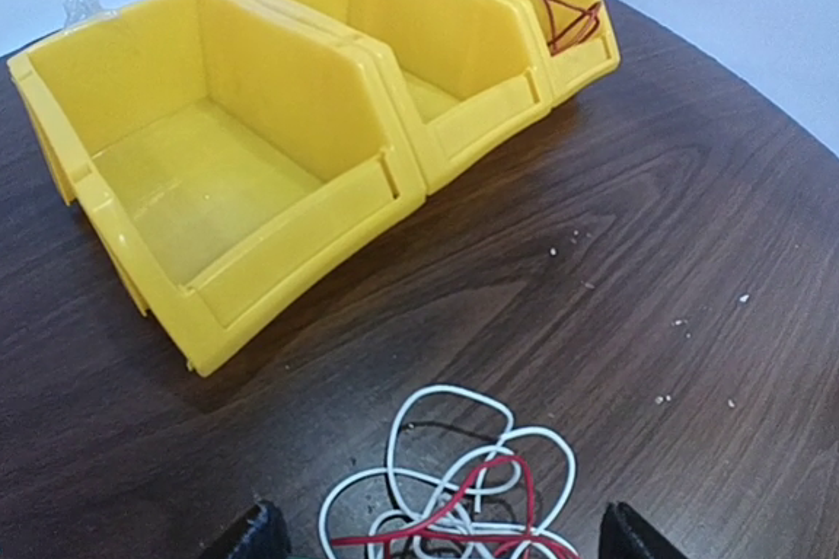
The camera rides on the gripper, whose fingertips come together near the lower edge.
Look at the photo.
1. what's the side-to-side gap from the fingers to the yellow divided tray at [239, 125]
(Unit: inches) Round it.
5 inches left.
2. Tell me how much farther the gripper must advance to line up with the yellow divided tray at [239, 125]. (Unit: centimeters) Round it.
21 centimeters.
